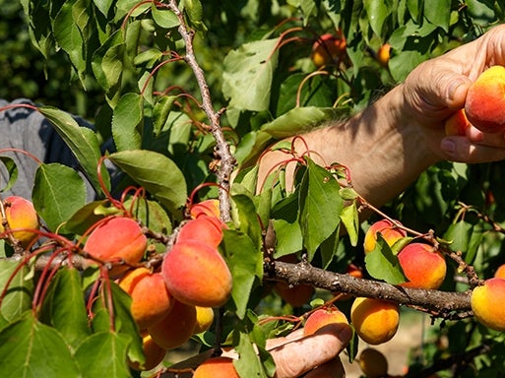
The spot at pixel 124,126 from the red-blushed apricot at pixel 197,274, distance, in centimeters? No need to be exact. 28 centimeters.
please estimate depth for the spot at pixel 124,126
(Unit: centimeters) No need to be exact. 109 centimeters.
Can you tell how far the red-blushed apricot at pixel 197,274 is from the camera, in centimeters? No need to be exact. 84 centimeters.
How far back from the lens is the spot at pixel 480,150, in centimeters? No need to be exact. 109 centimeters.
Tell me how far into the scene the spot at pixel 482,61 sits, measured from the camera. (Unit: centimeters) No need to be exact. 110 centimeters.
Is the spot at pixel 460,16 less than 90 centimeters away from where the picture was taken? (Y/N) N.
